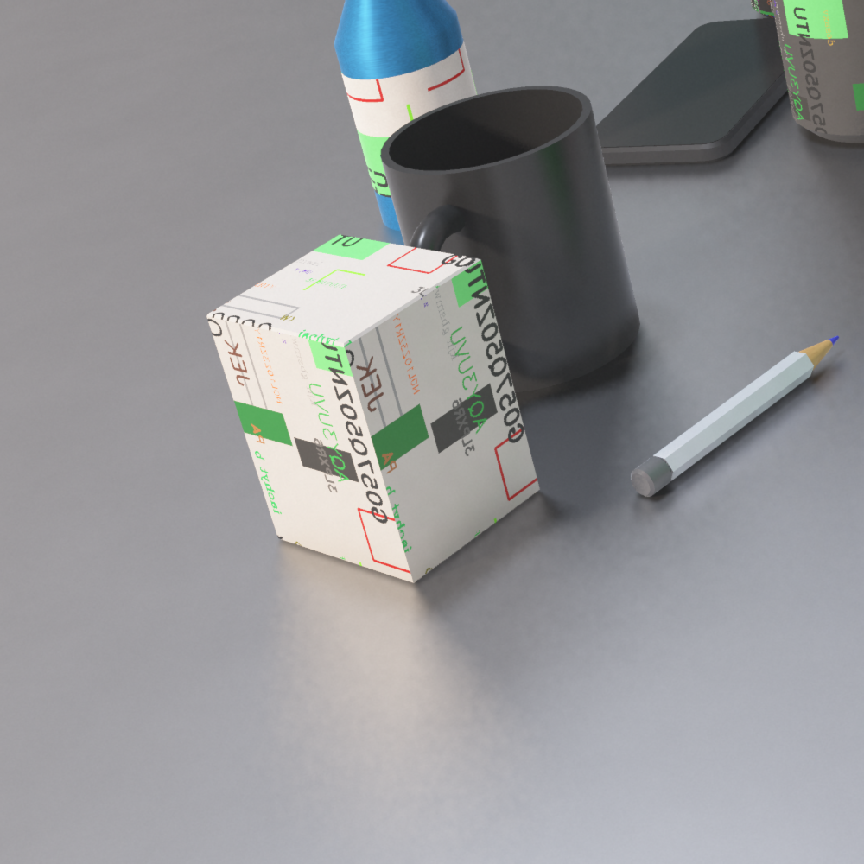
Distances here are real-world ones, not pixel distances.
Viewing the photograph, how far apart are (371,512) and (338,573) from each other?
0.097ft

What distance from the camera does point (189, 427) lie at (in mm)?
797

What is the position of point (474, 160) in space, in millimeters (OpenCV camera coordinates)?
(15, -96, 791)

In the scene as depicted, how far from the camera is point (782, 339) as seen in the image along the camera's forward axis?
0.744 meters

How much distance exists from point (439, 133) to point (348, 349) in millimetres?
176

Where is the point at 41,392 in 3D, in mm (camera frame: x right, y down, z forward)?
(-150, -15, 857)

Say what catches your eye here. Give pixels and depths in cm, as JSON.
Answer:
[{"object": "phone", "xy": [699, 98], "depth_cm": 93.9}, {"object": "mug", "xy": [523, 222], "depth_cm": 72.9}]

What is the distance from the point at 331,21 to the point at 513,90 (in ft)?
1.453

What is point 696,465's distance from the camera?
684mm

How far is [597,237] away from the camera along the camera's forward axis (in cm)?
74.6

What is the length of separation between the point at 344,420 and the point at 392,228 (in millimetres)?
282

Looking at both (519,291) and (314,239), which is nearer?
(519,291)

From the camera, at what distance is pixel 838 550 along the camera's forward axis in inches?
24.52

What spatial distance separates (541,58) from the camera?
3.482ft

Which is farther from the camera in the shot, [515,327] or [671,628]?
[515,327]

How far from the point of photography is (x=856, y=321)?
2.435 feet

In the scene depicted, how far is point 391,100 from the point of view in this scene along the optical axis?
880 millimetres

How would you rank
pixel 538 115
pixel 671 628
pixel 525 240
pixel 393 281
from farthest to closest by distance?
pixel 538 115, pixel 525 240, pixel 393 281, pixel 671 628
